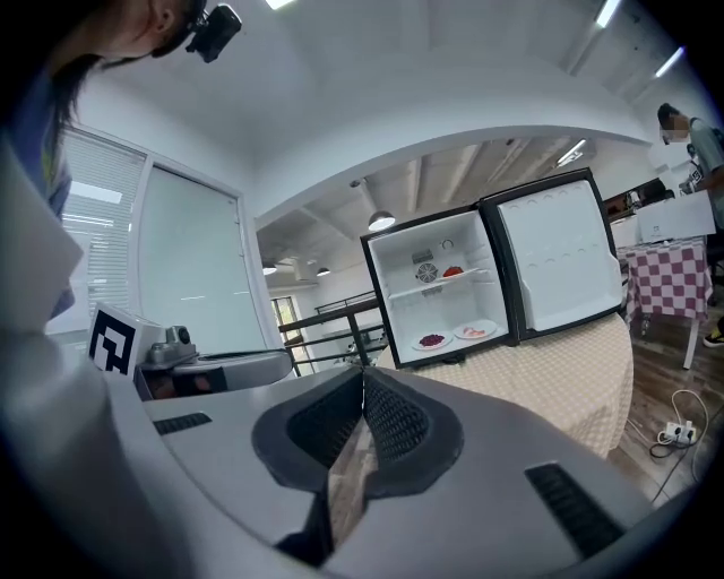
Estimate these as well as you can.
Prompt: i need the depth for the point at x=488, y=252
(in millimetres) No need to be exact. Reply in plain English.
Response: Around 479 mm.

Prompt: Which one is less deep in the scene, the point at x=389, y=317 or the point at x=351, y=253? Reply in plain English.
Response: the point at x=389, y=317

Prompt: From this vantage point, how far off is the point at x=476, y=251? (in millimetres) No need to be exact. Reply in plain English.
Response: About 549 mm from the camera.

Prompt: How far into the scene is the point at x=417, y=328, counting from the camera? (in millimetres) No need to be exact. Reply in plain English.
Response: I'd say 725 mm.

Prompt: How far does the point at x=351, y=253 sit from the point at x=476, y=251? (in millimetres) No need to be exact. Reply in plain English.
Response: That's roughly 4027 mm.

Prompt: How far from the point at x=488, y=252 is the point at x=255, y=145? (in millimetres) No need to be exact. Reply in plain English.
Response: I get 2863 mm.

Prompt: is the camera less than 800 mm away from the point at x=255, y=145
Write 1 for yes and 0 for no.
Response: 0

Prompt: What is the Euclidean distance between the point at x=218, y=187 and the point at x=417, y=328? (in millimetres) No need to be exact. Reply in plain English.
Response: I'd say 2022 mm.

